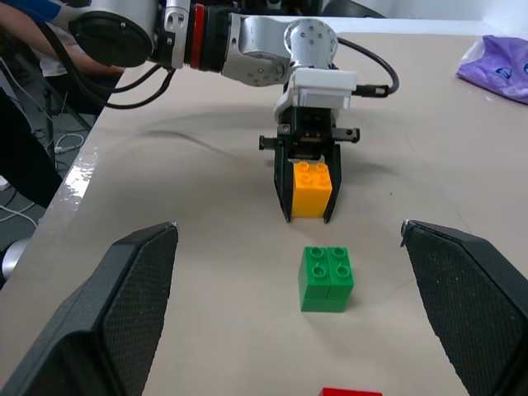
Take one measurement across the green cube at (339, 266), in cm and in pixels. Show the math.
Actual size: about 3.4 cm
Endpoints: (339, 298), (340, 247)
Size in pixels = sqrt((340 - 339)^2 + (298 - 247)^2) = 51 px
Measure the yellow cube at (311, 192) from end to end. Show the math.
Actual size: about 4.6 cm
Endpoints: (311, 216), (313, 164)
Size in pixels = sqrt((313 - 311)^2 + (216 - 164)^2) = 52 px
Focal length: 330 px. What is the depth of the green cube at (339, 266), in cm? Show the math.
Depth = focal length * actual size / size in pixels = 330 * 3.4 / 51 = 22.0 cm
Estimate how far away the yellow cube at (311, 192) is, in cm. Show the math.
Depth = focal length * actual size / size in pixels = 330 * 4.6 / 52 = 29.2 cm
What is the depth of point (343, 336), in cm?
21.7
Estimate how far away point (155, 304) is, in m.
0.080
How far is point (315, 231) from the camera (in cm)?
28.2
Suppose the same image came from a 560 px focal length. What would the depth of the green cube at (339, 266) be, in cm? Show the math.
Depth = focal length * actual size / size in pixels = 560 * 3.4 / 51 = 37.3 cm
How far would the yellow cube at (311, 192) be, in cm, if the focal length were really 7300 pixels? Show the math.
Depth = focal length * actual size / size in pixels = 7300 * 4.6 / 52 = 645.8 cm
